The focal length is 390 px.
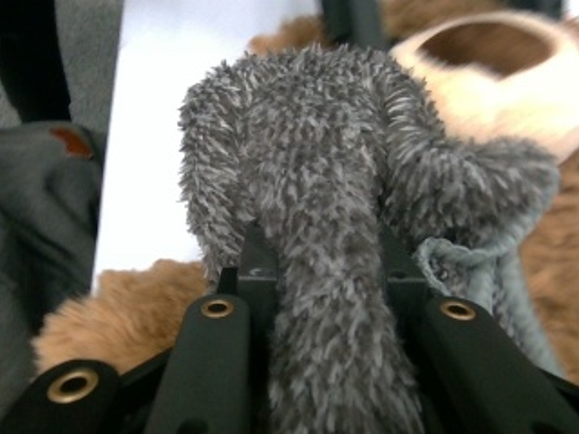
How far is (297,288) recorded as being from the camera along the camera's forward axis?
0.073 meters

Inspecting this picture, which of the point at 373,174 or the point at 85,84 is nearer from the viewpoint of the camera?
the point at 373,174

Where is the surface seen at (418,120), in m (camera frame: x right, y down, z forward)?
(0.031, -0.023, 0.095)

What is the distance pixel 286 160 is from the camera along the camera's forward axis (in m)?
0.088

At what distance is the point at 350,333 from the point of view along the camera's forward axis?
65 millimetres

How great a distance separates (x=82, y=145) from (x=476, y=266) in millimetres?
314

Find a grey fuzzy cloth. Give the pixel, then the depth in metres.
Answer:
(326, 154), 0.086 metres

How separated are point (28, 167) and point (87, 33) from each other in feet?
3.477

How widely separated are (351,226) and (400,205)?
2.2 centimetres

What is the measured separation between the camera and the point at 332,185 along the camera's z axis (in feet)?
0.269

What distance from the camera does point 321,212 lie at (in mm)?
79

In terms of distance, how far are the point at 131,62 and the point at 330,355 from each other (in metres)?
0.228

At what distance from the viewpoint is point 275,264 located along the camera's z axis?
0.078 m

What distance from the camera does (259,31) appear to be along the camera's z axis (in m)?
0.254

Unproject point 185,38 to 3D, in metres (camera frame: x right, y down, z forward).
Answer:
(-0.066, -0.112, 0.245)

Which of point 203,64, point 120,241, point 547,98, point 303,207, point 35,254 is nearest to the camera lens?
point 303,207

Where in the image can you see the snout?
[505, 82]

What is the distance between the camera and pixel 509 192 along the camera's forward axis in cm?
8.8

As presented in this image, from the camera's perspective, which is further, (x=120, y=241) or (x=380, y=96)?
(x=120, y=241)
